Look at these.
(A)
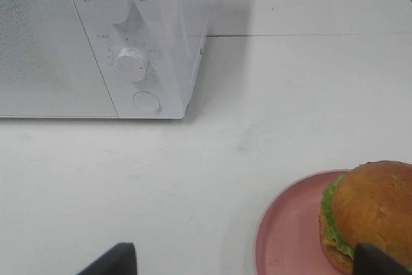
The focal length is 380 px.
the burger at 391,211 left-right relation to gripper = right
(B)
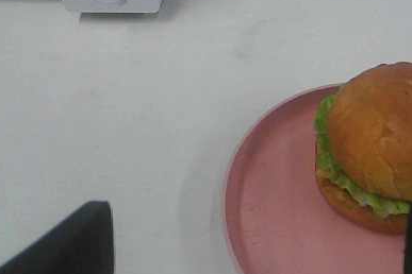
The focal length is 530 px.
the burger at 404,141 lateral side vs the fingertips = right
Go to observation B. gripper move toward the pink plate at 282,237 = 2.0 cm to the right, 15.3 cm down, 21.4 cm forward
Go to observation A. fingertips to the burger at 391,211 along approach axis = 17.8 cm
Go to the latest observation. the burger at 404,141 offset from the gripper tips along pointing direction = 17.4 cm
